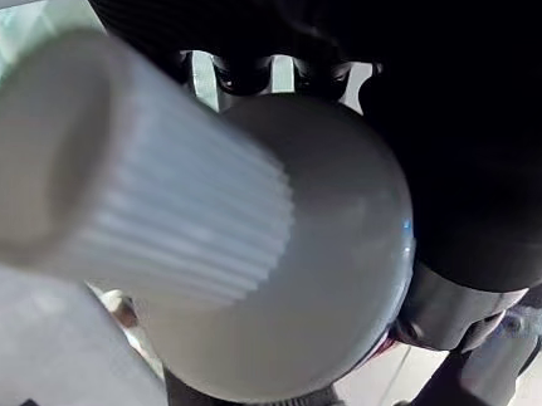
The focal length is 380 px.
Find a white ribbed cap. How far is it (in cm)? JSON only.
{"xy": [107, 180], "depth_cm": 4.8}
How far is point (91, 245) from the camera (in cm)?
5.1
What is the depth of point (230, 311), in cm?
7.1
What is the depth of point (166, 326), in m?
0.075
